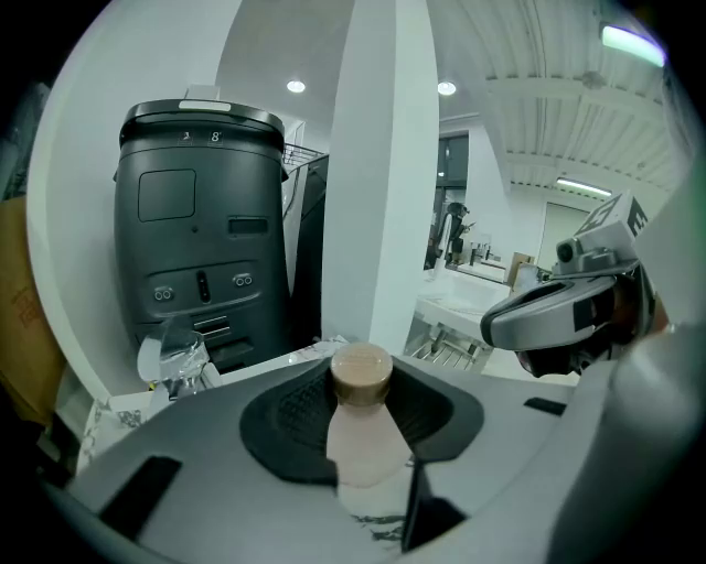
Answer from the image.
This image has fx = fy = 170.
Between the point at (x=448, y=360) and the point at (x=295, y=145), the one lying at greater depth is the point at (x=295, y=145).
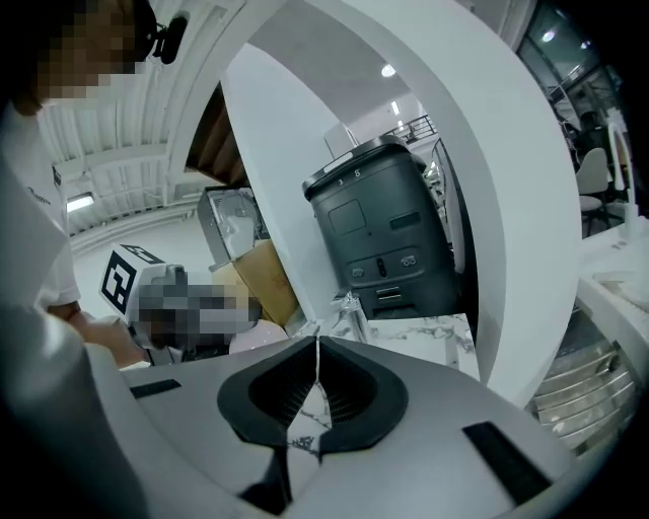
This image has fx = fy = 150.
Between the marble counter at (x=432, y=336) and the point at (x=230, y=137), the one lying at greater depth is the point at (x=230, y=137).
